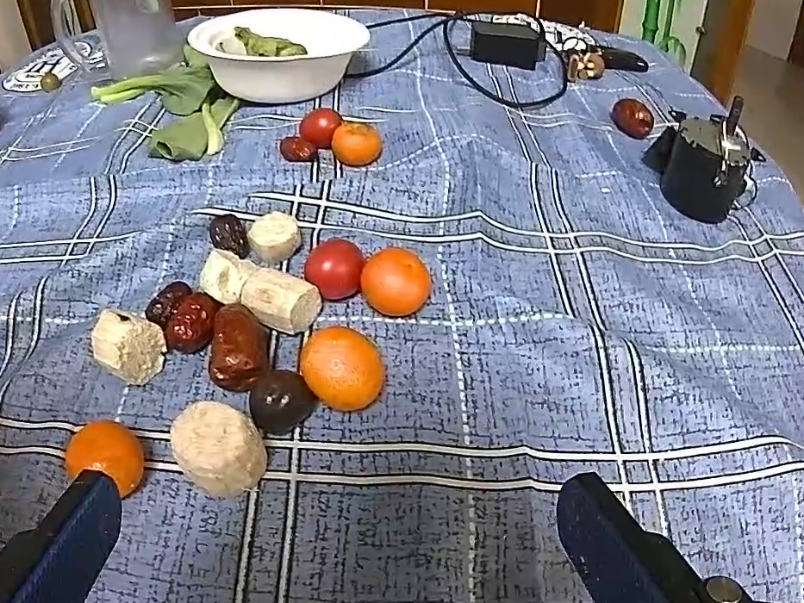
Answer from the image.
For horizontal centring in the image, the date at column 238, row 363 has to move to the right.
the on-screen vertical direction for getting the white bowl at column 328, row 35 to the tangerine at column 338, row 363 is down
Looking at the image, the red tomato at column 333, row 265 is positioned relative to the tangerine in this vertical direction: up.
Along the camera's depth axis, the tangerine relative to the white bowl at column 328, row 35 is closer.
